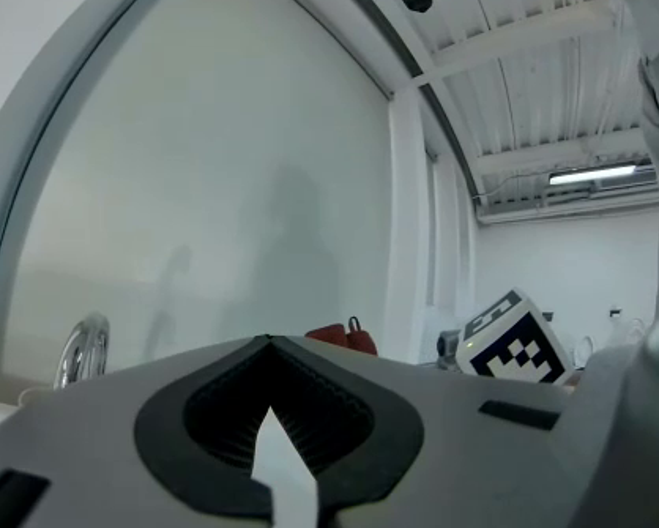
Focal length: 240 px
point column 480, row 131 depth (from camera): 2360 mm
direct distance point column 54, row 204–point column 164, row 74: 449 mm
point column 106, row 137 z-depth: 324 mm
